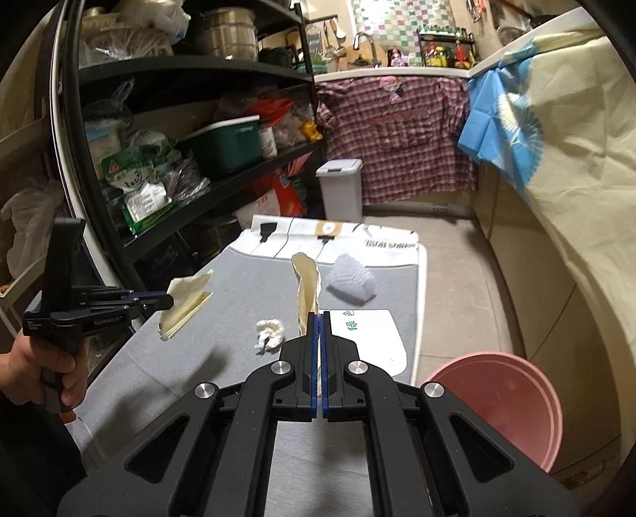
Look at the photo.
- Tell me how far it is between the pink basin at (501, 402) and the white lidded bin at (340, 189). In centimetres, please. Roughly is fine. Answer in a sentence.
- The distance of the pink basin at (501, 402) from the white lidded bin at (340, 189) is about 105 cm.
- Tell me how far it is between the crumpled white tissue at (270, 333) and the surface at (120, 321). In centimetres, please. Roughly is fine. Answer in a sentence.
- The distance of the crumpled white tissue at (270, 333) from the surface at (120, 321) is about 21 cm.
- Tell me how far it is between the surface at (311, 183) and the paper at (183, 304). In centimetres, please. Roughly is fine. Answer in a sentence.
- The distance of the surface at (311, 183) from the paper at (183, 304) is about 115 cm.
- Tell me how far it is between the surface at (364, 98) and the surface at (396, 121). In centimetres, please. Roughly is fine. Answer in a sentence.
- The distance of the surface at (364, 98) from the surface at (396, 121) is about 20 cm.
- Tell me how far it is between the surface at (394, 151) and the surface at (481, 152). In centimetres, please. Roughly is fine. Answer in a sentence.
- The distance of the surface at (394, 151) from the surface at (481, 152) is about 53 cm.
